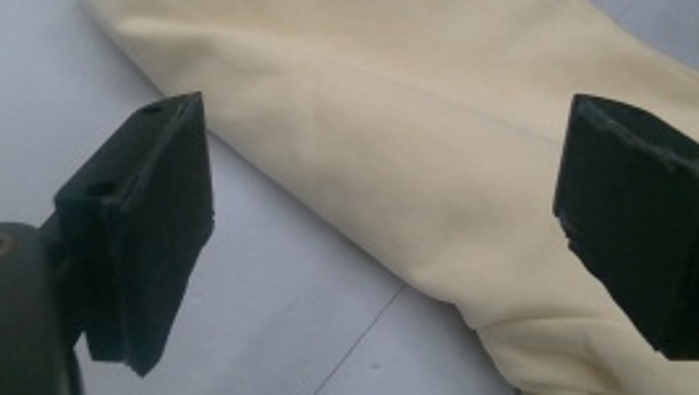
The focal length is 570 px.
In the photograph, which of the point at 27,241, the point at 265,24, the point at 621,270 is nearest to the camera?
the point at 27,241

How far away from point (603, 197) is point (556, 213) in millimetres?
19

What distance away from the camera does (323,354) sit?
0.543 feet

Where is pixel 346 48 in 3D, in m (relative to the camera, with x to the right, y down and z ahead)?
(-0.001, -0.054, 0.207)

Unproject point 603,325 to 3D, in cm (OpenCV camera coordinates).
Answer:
(6.8, 3.4, 15.2)

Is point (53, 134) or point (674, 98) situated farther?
point (674, 98)

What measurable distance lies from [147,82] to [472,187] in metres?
0.121

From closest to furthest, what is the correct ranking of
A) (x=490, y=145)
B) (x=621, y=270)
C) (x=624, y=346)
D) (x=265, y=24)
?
(x=621, y=270)
(x=624, y=346)
(x=490, y=145)
(x=265, y=24)

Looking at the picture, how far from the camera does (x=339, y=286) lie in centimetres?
17.8

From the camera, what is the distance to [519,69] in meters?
0.228

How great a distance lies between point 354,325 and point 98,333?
103mm

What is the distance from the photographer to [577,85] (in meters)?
0.228

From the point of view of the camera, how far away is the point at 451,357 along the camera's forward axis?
6.80 inches

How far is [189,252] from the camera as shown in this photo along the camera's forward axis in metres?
0.099

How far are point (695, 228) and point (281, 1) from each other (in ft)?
0.522

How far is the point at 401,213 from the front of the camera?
172mm

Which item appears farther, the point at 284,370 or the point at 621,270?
the point at 284,370

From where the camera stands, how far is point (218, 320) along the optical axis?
0.539ft

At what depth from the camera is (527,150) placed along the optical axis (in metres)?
0.175

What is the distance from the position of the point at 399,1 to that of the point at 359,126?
0.229ft

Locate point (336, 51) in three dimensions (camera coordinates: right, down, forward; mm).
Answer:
(-5, -53, 205)

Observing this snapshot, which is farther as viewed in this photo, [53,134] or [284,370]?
[53,134]

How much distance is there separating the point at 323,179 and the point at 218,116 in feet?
0.139
